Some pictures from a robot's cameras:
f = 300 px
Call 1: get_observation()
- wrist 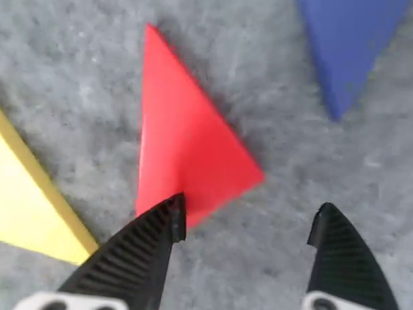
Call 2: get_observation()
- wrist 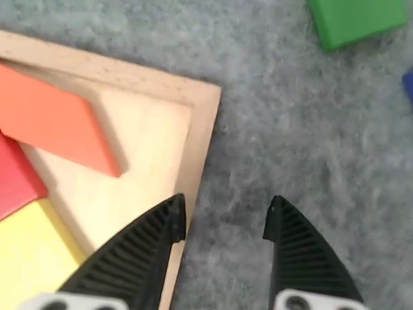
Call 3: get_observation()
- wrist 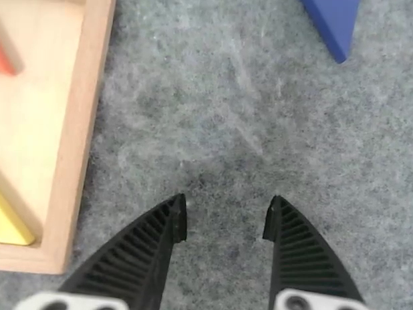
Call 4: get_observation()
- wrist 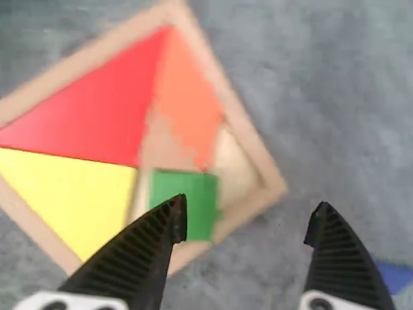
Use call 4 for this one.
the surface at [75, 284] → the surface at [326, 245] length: 0.075 meters
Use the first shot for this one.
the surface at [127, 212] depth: 0.136 meters
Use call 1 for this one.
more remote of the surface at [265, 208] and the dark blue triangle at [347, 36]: the surface at [265, 208]
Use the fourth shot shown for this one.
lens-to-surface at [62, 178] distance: 0.145 meters
